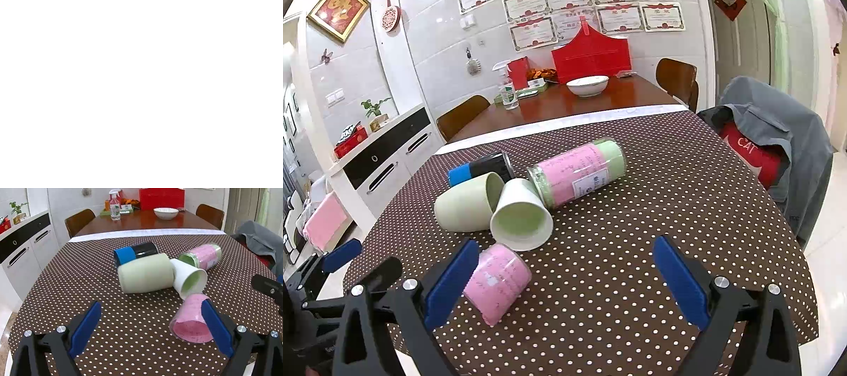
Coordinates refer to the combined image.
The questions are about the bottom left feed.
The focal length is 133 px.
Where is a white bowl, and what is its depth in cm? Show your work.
Position in the image: (166, 213)
Edge pixels: (154, 213), (178, 213)
Apparent size = 178 − 154 = 24 px
True size ≈ 15.1 cm
Depth = focal length × true size ÷ apparent size = 133 × 15.1 ÷ 24 = 83.7 cm
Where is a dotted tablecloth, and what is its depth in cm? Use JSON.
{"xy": [128, 325], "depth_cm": 22.3}
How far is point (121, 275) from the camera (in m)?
0.255
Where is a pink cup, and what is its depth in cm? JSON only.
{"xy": [189, 321], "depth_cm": 18.0}
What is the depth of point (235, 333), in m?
0.063
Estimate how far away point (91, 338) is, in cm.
19.4
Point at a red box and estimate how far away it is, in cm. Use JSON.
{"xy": [161, 196], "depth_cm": 107.8}
